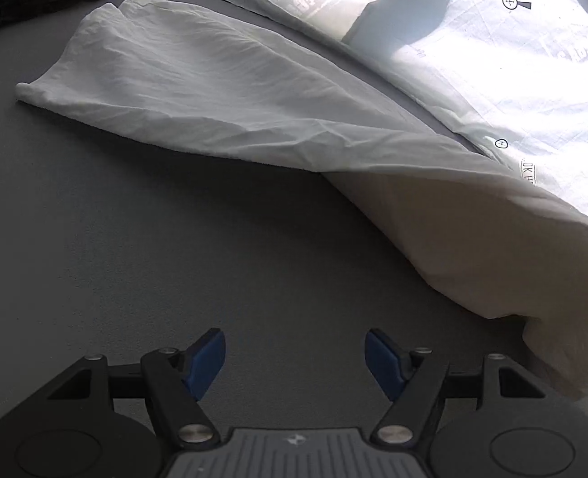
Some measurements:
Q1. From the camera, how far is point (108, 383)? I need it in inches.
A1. Approximately 3.0 inches

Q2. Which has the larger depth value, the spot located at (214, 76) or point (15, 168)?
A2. The spot located at (214, 76)

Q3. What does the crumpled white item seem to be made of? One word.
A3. Fabric

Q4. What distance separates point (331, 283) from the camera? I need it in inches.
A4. Approximately 9.8 inches

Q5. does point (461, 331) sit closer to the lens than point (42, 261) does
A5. No

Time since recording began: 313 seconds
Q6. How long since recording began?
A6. 313 seconds

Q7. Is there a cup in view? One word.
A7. No

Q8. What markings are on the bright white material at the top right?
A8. It has small dark printed characters and circled symbols.

